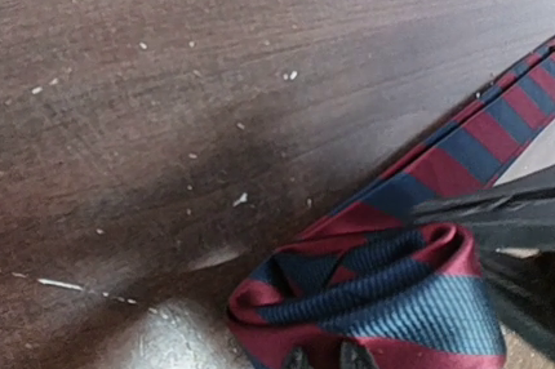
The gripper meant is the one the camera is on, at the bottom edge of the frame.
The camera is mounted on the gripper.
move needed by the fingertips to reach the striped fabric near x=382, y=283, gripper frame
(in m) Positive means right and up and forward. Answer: (0.012, 0.017, 0.010)
